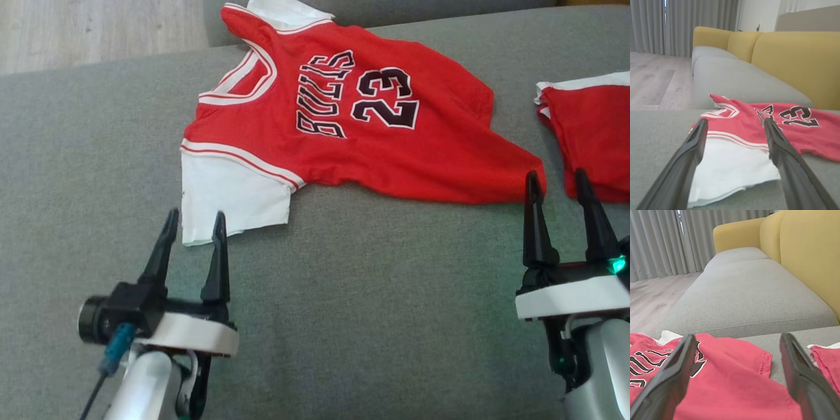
Is the gap between the camera and the garment located at column 717, row 391 smaller than 50 centimetres?
Answer: yes
distance camera the point at column 648, row 213
Answer: approximately 338 centimetres
Please identify which of the point at column 798, row 282 and the point at column 811, row 373 is nearest the camera.
Answer: the point at column 811, row 373
What's the spatial distance between the point at column 689, row 216 and the garment located at column 717, row 391?
Answer: approximately 362 centimetres
